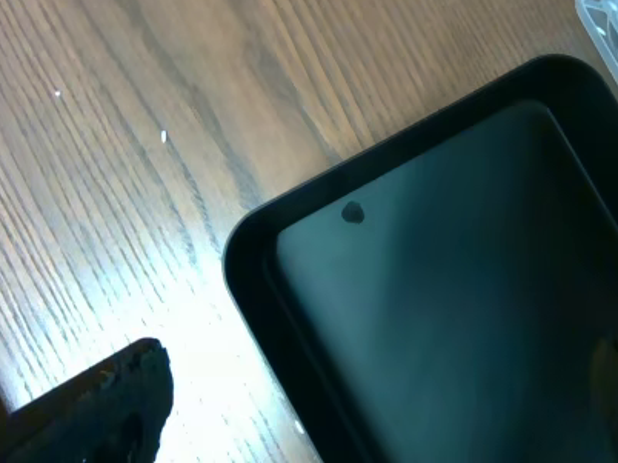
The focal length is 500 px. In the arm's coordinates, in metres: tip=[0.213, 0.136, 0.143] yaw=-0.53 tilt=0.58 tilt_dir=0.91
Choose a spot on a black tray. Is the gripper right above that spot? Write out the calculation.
Black tray: pixel (434, 276)
Where the gripper would land: (349, 291)
Offset right in the picture ≈ 0.042 m
Offset up in the picture ≈ 0.007 m
Picture right, in the arm's axes = (cos(yaw), sin(yaw)) = (cos(-0.53), sin(-0.53)) = (0.863, -0.506)
Picture up, in the arm's axes = (-sin(yaw), cos(yaw)) = (0.506, 0.863)
Move = offset right × picture right + offset up × picture up = 0.042 × (0.863, -0.506) + 0.007 × (0.506, 0.863) = (0.040, -0.015) m
New position = tip + move = (0.213, 0.136) + (0.040, -0.015) = (0.253, 0.121) m
Length of the move = √(0.040² + (-0.015)²) = 0.043 m
Lined up (within 0.02 m)? 0.043 ≥ 0.02, so no
